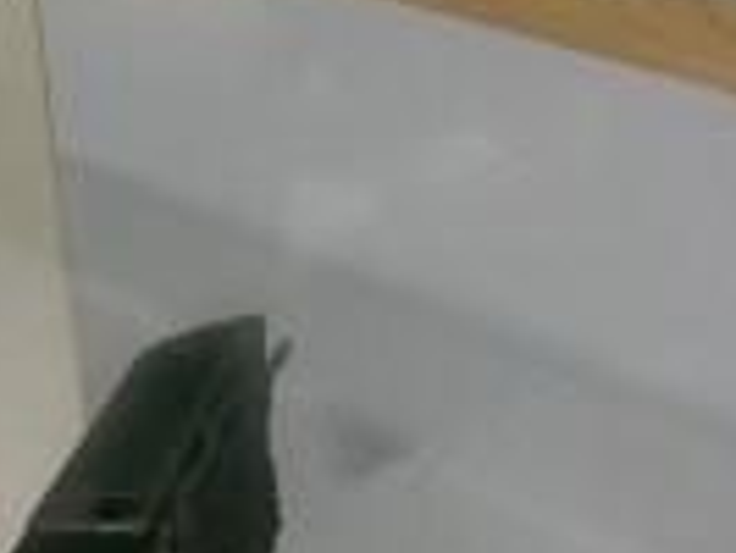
is the camera less than 5.9 inches away from point column 130, row 146
a) No
b) Yes
Answer:
b
Compare the depth of point column 451, row 141 and point column 58, row 190. Which is farther?
a) point column 58, row 190
b) point column 451, row 141
Answer:
a
Let me know the depth of point column 478, row 544.
a) 3.6 inches
b) 1.9 inches
Answer:
a
